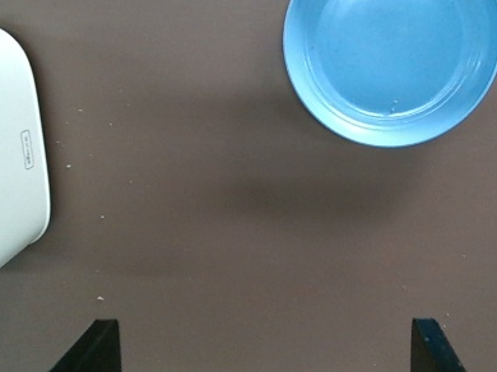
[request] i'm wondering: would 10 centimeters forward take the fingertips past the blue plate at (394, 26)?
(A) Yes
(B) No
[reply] B
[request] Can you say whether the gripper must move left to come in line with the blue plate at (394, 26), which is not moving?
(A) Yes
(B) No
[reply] B
